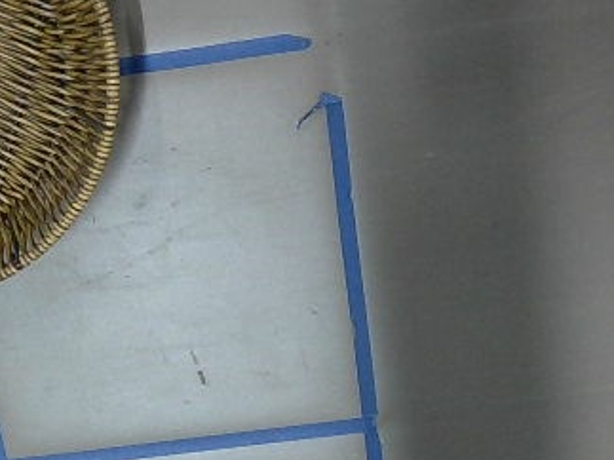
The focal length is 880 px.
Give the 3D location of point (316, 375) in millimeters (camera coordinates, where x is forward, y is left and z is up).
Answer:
(539, -6, -90)

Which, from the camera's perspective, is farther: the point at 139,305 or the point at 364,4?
the point at 139,305

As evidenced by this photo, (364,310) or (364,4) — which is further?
(364,310)

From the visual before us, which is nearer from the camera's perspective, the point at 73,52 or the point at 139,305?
the point at 73,52

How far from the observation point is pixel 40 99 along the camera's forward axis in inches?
19.59

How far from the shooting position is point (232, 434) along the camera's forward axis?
546 mm

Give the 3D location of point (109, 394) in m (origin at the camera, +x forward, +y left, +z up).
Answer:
(0.540, 0.123, -0.102)

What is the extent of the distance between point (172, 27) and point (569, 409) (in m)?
0.33

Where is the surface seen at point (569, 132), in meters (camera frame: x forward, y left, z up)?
(0.510, -0.150, 0.056)

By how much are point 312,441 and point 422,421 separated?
2.75 inches

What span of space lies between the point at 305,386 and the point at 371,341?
5.0 centimetres

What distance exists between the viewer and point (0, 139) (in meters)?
0.50

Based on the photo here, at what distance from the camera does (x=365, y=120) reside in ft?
1.66

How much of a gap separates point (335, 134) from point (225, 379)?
6.47 inches

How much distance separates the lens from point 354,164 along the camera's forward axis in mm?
512

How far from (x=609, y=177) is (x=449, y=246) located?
0.10 metres

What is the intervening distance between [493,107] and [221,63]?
156 mm

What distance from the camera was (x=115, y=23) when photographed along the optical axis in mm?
494

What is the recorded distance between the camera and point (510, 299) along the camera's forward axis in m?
0.53

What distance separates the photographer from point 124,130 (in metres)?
0.51

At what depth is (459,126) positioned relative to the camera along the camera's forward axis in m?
0.51
